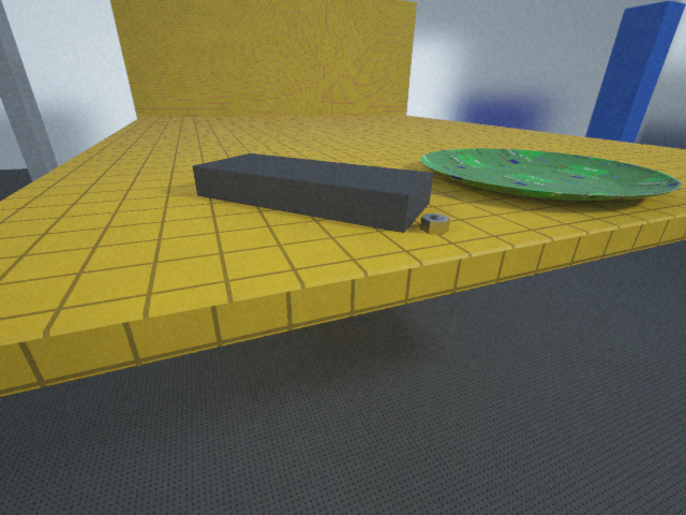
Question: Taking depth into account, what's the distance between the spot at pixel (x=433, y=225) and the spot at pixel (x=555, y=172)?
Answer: 31 centimeters.

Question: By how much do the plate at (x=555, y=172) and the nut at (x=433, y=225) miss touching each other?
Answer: 9 centimeters.

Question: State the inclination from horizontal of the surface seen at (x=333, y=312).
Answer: 89 degrees.

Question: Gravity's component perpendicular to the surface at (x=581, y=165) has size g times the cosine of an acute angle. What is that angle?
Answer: 19 degrees.

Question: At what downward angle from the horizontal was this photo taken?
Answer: 26 degrees.

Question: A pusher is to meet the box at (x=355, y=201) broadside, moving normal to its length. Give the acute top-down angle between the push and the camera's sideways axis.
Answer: 65 degrees.

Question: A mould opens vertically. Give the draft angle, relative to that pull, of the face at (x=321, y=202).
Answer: 0 degrees.

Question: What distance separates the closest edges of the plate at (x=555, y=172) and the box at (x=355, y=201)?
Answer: 5 centimeters.

